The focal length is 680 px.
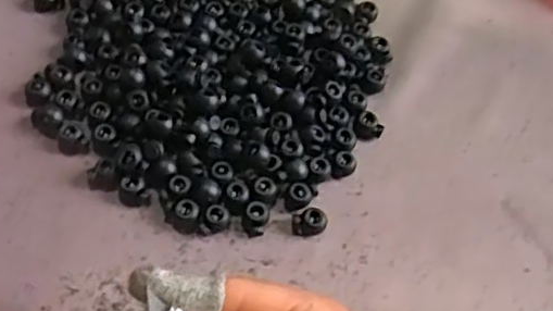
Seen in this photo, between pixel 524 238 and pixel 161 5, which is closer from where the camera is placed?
pixel 524 238

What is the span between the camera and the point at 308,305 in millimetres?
303

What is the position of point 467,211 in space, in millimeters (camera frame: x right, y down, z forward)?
(114, 33, 406)

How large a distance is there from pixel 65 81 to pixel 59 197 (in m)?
0.078

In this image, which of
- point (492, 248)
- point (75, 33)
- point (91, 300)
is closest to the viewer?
point (91, 300)

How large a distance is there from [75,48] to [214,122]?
0.105 m

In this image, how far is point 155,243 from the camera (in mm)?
379

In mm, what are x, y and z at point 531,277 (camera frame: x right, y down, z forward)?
(146, 70, 390)

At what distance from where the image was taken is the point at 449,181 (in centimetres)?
41.6

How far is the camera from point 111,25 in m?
0.442

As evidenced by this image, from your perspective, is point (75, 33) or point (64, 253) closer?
point (64, 253)

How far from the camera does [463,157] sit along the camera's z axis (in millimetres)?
426

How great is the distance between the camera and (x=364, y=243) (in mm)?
390

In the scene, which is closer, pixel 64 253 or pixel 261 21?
pixel 64 253

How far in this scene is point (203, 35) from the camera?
16.84 inches

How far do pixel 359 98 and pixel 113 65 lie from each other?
15.6cm

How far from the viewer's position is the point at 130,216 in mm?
386

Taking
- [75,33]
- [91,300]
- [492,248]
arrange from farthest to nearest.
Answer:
1. [75,33]
2. [492,248]
3. [91,300]

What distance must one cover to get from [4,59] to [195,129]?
141 millimetres

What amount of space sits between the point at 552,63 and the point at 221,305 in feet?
0.999

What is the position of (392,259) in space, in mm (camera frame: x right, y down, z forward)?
(66, 59, 386)

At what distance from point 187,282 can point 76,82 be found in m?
0.185

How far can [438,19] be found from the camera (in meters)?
0.480
